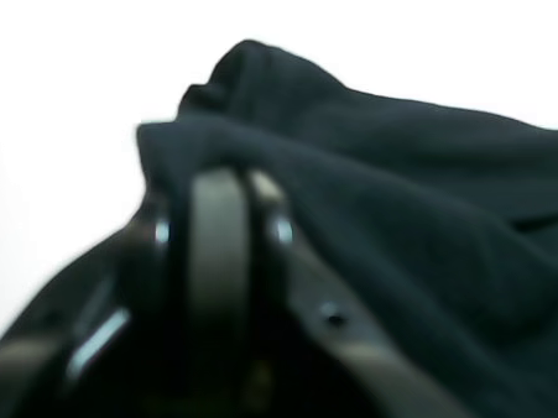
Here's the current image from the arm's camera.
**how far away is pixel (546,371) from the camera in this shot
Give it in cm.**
approximately 27.6cm

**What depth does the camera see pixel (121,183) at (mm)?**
approximately 299mm

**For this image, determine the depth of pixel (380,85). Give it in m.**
approximately 0.388m

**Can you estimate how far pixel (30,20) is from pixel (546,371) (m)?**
approximately 0.288m

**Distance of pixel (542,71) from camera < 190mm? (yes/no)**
no

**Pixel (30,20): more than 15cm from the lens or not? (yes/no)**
yes

